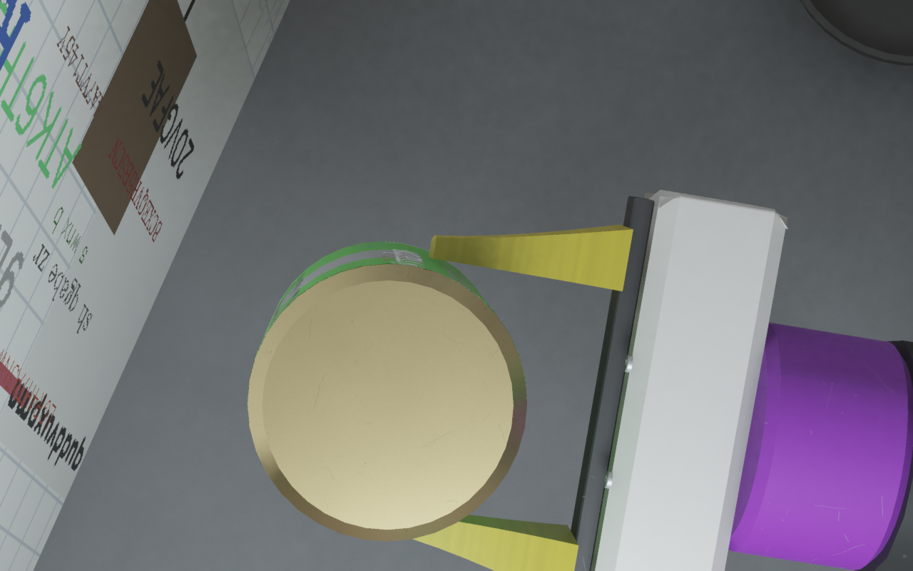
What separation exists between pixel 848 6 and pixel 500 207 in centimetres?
17.2

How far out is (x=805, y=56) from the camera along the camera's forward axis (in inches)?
31.87

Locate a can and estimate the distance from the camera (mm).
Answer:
[386,394], 501 mm

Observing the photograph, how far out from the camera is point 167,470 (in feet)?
2.495

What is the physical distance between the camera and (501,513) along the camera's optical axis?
2.471 ft

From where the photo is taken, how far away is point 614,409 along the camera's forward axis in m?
0.553

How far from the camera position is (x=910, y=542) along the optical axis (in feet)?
1.766

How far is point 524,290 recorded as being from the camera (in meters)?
0.780

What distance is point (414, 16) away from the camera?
2.684 feet

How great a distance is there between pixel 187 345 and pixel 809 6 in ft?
0.951

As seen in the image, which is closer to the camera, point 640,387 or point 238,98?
point 640,387

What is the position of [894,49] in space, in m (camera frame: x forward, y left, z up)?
(0.797, -0.183, 0.098)

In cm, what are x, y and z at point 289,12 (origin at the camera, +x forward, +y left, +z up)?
(82.0, 7.2, 11.7)

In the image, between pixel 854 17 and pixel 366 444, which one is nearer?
pixel 366 444

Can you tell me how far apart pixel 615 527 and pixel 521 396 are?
0.208ft

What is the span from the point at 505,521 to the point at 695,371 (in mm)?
74

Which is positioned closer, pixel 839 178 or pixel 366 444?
pixel 366 444

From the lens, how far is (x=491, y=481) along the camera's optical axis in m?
0.506
